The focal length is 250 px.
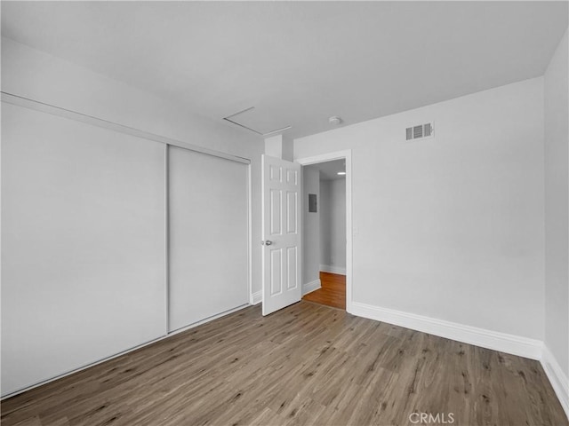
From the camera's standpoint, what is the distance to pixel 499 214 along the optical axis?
2.37 metres

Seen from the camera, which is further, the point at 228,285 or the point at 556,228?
the point at 228,285

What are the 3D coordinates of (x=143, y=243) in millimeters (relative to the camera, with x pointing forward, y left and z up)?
(2475, 1403, -305)

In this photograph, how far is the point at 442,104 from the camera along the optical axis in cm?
268

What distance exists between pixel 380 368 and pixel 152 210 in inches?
102

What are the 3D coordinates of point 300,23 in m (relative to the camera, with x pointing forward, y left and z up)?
(1.63, -0.10, 1.24)

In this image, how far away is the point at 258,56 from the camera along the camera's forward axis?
6.39 feet

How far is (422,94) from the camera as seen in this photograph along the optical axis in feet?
8.28

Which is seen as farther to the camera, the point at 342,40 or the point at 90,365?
the point at 90,365

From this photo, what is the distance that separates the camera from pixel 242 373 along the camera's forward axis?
6.70 ft

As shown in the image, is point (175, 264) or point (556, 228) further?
point (175, 264)

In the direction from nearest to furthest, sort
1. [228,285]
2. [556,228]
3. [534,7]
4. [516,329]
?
[534,7]
[556,228]
[516,329]
[228,285]

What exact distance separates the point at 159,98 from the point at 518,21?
2.99m

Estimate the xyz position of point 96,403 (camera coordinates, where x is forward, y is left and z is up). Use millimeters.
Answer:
(1728, 1307, -1326)

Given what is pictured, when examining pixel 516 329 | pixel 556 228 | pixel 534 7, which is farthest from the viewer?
pixel 516 329

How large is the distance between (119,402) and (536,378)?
3114 millimetres

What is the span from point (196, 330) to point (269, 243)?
1310mm

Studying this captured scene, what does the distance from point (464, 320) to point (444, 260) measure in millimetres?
618

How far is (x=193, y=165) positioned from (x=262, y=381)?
234 centimetres

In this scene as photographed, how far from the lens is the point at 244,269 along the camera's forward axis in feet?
11.8

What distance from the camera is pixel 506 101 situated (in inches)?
92.7

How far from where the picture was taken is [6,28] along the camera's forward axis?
5.49 ft

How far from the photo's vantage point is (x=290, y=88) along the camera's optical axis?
2.43m
